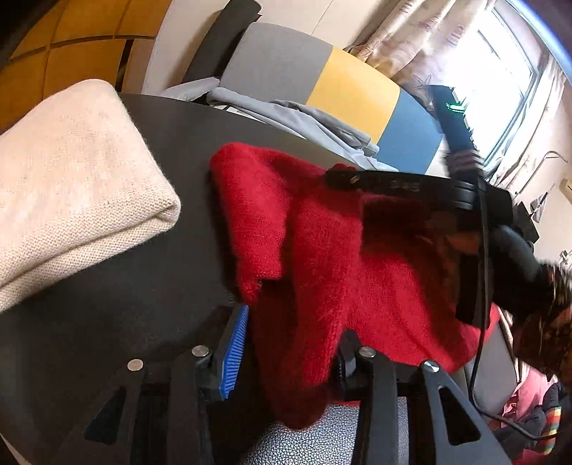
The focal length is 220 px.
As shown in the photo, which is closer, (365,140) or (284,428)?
(284,428)

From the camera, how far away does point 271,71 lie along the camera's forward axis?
74.9 centimetres

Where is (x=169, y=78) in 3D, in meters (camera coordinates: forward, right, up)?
(0.907, -0.652, 0.901)

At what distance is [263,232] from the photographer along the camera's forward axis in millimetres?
145

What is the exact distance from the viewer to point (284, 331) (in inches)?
4.34

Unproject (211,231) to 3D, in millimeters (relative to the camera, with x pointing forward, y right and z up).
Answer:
(165, -58, 1)

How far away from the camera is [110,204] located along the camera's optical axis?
0.325ft

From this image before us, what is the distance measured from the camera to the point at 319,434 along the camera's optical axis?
3.47 inches

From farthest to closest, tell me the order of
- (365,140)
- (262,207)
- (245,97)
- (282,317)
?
(365,140), (245,97), (262,207), (282,317)

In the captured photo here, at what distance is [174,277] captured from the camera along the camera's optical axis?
0.412ft

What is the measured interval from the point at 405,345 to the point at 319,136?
0.721 m

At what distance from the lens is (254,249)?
0.137 meters

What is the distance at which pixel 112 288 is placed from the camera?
10.0 cm

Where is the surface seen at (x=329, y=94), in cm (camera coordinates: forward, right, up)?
(81.0, 18.6, 60.0)

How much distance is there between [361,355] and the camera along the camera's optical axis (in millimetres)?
73

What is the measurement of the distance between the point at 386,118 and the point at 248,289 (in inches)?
41.99

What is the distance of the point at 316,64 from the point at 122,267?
39.47 inches

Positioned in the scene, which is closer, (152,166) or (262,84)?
(152,166)

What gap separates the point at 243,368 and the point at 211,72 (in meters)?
1.078

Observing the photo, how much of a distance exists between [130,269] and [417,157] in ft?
4.144

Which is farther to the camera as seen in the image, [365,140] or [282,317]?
[365,140]

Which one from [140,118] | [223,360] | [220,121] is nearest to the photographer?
[223,360]

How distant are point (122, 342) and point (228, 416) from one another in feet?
0.226
